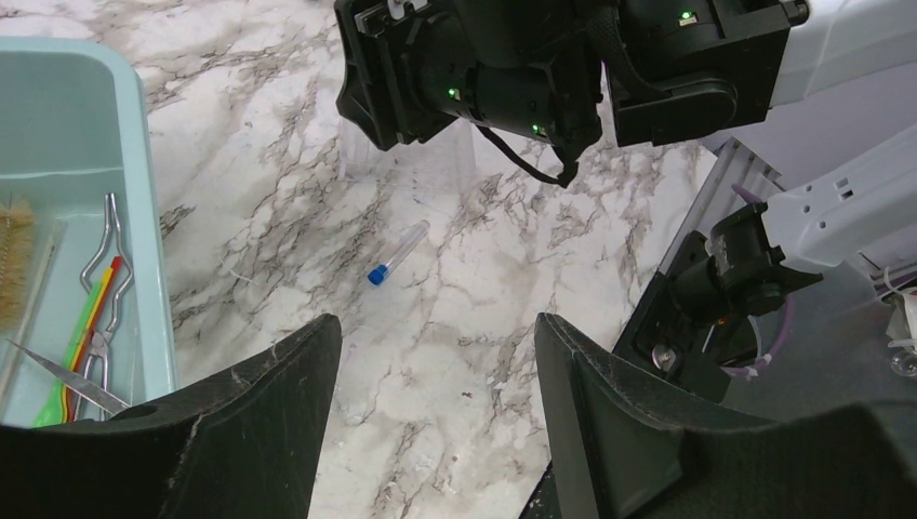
**Does the claw lie to the left of the teal bin at [75, 143] here? Reply YES or NO.**
NO

**I need the teal bin at [75, 143] at the blue cap at [376, 276]. Do I move it left or right in the picture?**
right

**Would the fingertips stop short of the teal bin at [75, 143] with the gripper advancing 50 centimeters? Reply YES or NO.**
NO

